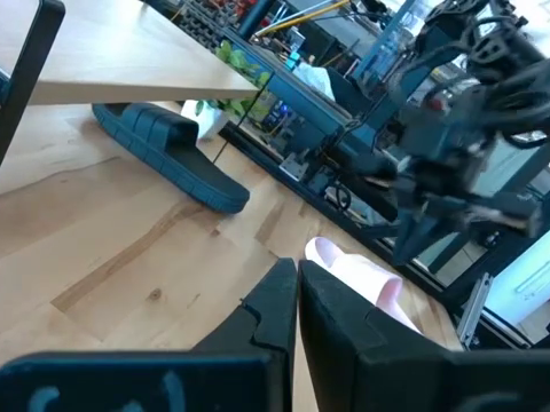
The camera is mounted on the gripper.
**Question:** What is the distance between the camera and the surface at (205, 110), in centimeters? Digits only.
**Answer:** 64.4

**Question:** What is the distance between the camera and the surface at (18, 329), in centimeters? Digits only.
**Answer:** 19.5

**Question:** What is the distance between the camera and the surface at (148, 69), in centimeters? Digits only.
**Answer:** 26.9

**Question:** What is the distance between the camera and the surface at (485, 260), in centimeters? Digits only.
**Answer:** 76.4

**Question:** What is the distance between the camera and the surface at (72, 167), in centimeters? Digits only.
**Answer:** 33.2

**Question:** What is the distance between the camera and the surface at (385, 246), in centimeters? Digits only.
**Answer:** 77.9

